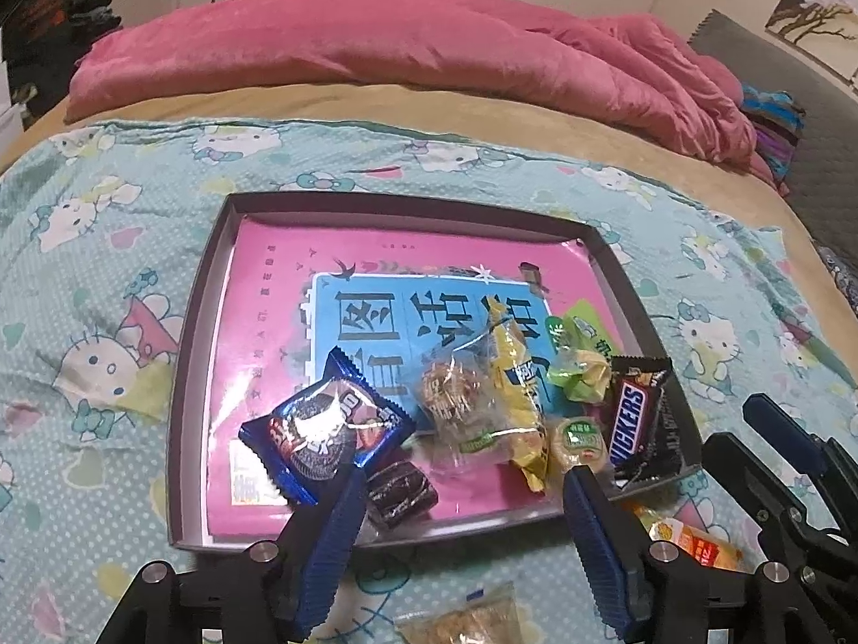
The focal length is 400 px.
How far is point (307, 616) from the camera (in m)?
0.065
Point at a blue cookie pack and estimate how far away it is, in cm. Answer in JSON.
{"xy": [324, 428], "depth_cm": 17.2}
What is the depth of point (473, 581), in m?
0.182
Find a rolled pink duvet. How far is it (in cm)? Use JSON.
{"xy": [379, 47], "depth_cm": 41.0}
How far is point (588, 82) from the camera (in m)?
0.567
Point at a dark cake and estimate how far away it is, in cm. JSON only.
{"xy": [399, 488], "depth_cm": 16.7}
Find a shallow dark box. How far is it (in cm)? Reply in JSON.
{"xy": [186, 340], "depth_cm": 16.8}
